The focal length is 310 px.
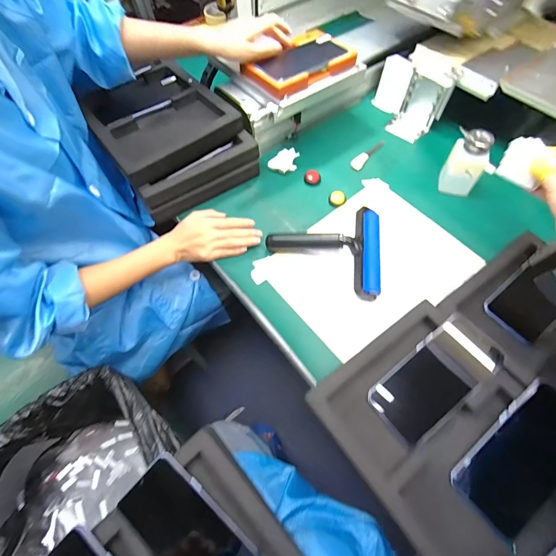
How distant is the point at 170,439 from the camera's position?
1.627 feet

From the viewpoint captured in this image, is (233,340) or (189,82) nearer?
(189,82)

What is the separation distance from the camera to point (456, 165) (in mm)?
528

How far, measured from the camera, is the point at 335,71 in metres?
0.56

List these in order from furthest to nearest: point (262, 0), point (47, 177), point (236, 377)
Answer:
point (236, 377)
point (262, 0)
point (47, 177)

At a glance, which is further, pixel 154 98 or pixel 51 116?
pixel 154 98

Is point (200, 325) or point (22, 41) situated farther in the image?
point (200, 325)

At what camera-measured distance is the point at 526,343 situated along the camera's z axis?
1.371ft

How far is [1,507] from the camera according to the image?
54.2 cm

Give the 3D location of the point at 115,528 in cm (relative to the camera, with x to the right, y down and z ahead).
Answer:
(-19.0, 29.4, 36.3)

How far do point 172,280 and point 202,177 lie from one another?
20.6 centimetres

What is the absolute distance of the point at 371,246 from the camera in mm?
498

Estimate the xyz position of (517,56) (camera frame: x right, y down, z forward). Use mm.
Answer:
(457, -422, 589)

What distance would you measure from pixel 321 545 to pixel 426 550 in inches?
8.23

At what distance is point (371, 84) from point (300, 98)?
0.27 meters

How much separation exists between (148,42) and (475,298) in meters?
0.66

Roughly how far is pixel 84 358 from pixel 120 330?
0.239 ft

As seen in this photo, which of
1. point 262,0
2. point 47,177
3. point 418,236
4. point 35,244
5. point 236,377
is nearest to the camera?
point 47,177

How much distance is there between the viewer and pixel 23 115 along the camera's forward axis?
1.199 ft

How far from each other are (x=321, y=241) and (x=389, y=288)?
0.13m

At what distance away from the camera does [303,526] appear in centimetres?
47.7

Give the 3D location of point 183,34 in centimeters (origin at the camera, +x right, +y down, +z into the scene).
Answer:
(-16.0, -41.1, 52.2)

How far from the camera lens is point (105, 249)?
1.614 ft
